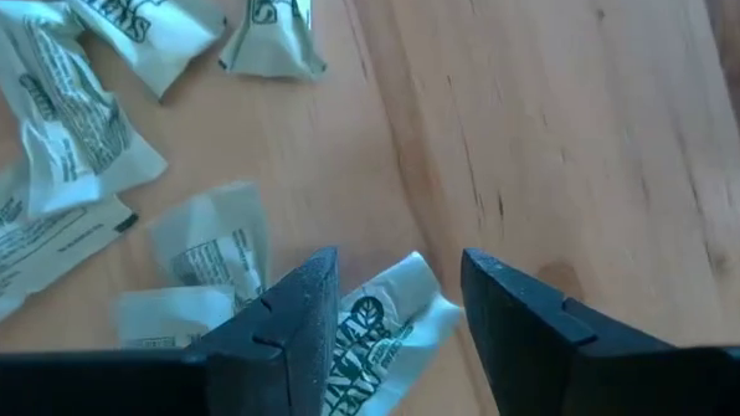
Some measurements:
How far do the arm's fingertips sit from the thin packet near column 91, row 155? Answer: 8.6 cm
